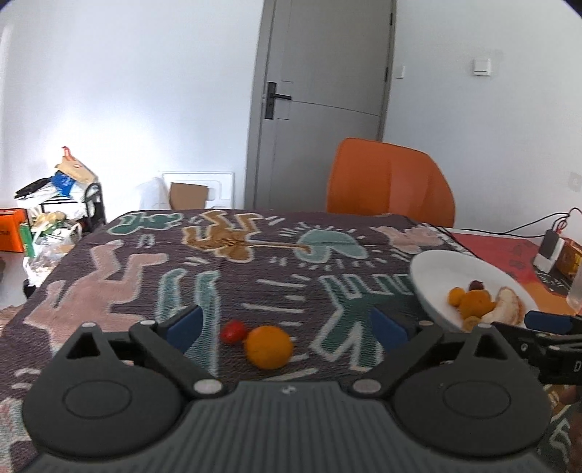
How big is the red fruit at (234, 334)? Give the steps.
True span ≈ 1.9 cm
Edges: (226, 323), (239, 342)
Apparent span = √((239 − 226)² + (342 − 323)²) = 23 px
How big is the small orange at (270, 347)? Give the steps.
True span ≈ 3.8 cm
Edges: (244, 347), (293, 347)
Apparent span = 293 − 244 = 49 px
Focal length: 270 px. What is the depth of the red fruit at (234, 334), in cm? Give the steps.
Depth = focal length × true span / apparent span = 270 × 1.9 / 23 = 22.3 cm
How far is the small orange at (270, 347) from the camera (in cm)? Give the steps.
Depth = focal length × true span / apparent span = 270 × 3.8 / 49 = 20.9 cm
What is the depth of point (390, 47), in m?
1.355
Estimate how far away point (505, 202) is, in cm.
77.1
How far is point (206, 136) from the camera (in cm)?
148.3
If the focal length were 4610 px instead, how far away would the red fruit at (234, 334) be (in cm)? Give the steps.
Depth = focal length × true span / apparent span = 4610 × 1.9 / 23 = 380.8 cm
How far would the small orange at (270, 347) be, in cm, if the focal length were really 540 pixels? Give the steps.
Depth = focal length × true span / apparent span = 540 × 3.8 / 49 = 41.9 cm
